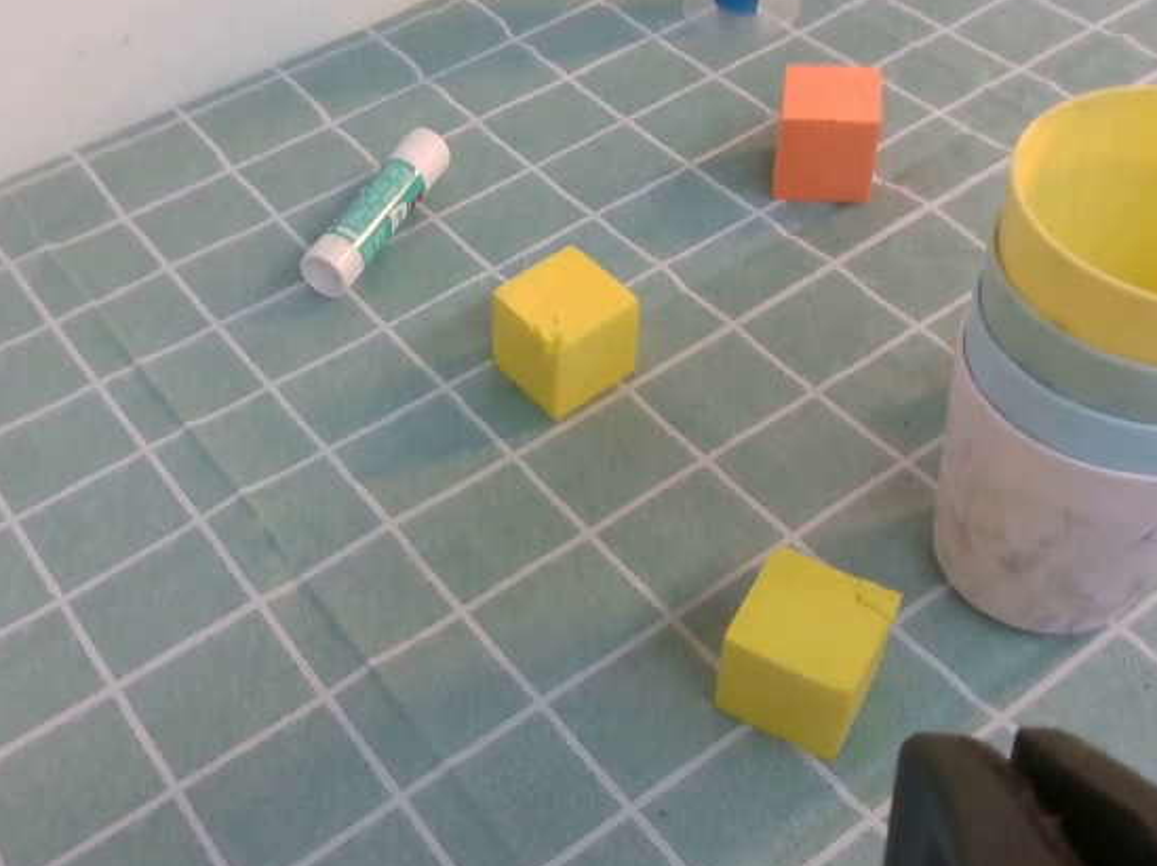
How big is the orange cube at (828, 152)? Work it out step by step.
True size ≈ 5.0 cm
Endpoints: (828, 66), (828, 201)
Size in the image = 201 − 66 = 135 px
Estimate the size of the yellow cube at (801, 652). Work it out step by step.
True size ≈ 4.7 cm
Endpoints: (766, 729), (838, 572)
Size in the image = √((838 − 766)² + (729 − 572)²) = 173 px
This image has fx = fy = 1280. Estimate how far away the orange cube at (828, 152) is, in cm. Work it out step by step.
Distance = focal length × true size ÷ size in the image = 1280 × 5.0 ÷ 135 = 47.4 cm
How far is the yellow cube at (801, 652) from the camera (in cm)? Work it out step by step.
Distance = focal length × true size ÷ size in the image = 1280 × 4.7 ÷ 173 = 34.8 cm
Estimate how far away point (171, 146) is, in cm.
55.3
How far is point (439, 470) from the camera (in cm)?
42.2
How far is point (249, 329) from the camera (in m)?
0.476
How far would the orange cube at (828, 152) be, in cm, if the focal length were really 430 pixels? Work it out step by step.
Distance = focal length × true size ÷ size in the image = 430 × 5.0 ÷ 135 = 15.9 cm
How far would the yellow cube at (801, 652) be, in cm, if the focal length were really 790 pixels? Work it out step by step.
Distance = focal length × true size ÷ size in the image = 790 × 4.7 ÷ 173 = 21.5 cm
